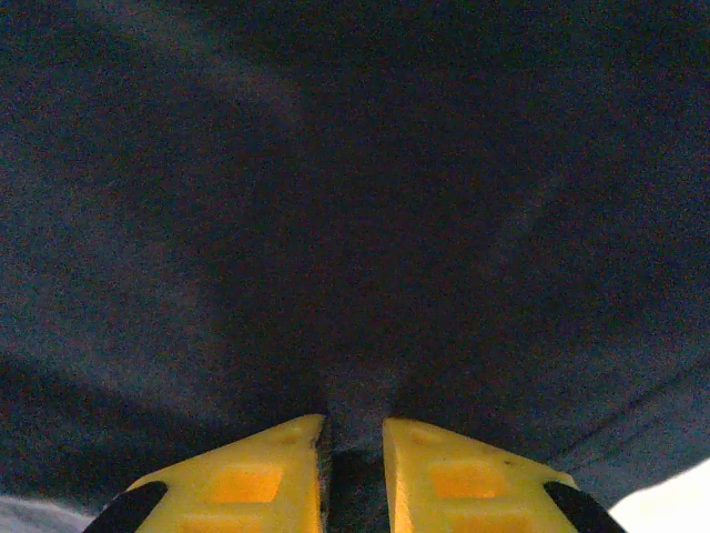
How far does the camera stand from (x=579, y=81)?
0.058m

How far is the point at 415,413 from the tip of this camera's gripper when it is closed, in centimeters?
1.3

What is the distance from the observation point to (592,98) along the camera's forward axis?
6.0cm

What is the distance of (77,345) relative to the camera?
0.273 ft

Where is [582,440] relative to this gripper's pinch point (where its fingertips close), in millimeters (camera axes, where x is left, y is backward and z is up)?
(-51, -5, -3)

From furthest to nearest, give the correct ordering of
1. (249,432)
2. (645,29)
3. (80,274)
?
(249,432) > (80,274) > (645,29)

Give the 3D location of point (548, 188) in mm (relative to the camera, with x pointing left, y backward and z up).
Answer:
(-30, -67, 13)

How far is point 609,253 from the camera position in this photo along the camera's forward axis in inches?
2.89

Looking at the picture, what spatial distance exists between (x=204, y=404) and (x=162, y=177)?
0.050 metres

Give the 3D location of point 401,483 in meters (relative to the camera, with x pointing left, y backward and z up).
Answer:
(-0.007, -0.066, -0.032)

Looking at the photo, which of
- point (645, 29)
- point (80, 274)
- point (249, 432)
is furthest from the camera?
point (249, 432)

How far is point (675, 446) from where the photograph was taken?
0.325 feet

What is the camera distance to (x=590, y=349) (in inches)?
3.32

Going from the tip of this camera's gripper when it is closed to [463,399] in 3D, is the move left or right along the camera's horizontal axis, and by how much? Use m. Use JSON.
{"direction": "right", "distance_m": 0.022}

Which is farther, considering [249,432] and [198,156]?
[249,432]

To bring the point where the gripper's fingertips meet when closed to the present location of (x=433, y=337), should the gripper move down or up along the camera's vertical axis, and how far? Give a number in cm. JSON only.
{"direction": "up", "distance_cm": 2.3}

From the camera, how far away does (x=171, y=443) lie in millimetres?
98

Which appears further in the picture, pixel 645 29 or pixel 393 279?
pixel 393 279

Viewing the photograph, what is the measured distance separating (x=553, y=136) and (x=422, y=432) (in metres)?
0.055

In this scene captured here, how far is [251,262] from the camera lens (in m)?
0.074

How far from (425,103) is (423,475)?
5.4 centimetres

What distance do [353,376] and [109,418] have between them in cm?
5.4

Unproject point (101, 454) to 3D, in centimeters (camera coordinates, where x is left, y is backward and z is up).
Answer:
(5.8, -9.9, -4.2)

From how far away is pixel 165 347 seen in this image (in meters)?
0.084

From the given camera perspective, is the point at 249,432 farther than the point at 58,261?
Yes

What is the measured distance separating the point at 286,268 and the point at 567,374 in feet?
0.197

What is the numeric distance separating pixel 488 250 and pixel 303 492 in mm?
47
